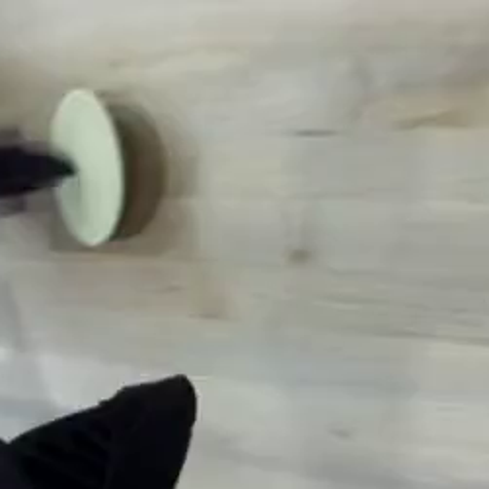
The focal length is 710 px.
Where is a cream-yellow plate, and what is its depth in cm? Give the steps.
Position in the image: (84, 139)
Endpoints: (83, 89), (95, 245)
Size in the image = √((95 - 83)² + (245 - 89)²) = 156 px
True size ≈ 11.4 cm
Distance from the camera = focal length · true size / size in the image = 710 · 11.4 / 156 = 51.9 cm
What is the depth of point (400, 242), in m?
0.468
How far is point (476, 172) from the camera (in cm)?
43.9
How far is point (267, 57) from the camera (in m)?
0.485
